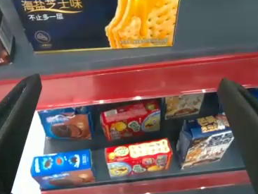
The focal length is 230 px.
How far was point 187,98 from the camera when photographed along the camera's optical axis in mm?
552

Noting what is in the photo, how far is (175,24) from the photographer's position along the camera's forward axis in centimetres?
22.1

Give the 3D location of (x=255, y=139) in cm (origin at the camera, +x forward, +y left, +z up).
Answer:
(9.6, -5.1, -1.7)

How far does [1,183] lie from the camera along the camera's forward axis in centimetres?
8.0

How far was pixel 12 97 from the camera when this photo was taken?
99 mm

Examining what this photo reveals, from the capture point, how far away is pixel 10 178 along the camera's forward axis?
88mm

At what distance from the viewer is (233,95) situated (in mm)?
113

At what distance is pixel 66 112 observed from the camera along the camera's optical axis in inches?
19.78

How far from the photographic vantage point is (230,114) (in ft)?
0.385

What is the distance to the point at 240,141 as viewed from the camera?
0.109 metres
